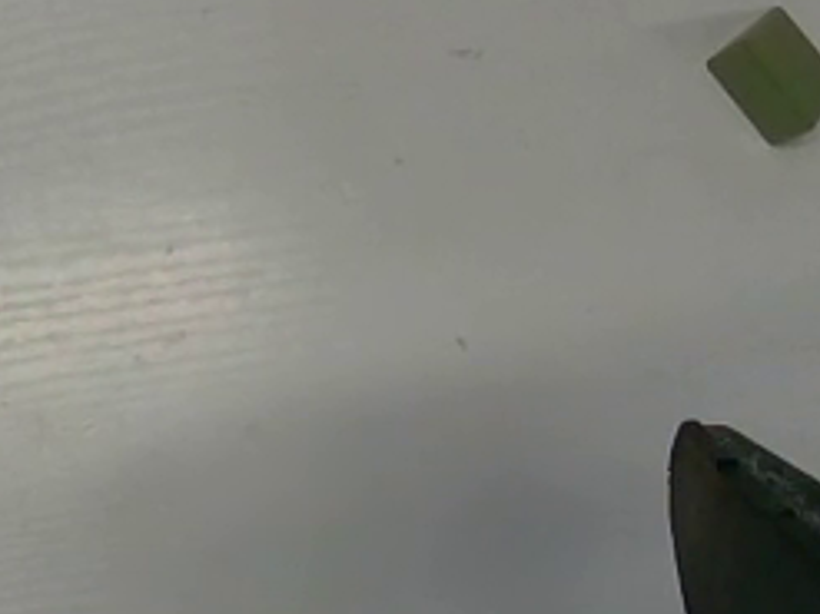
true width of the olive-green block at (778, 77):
3 cm
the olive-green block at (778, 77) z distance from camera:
35 cm
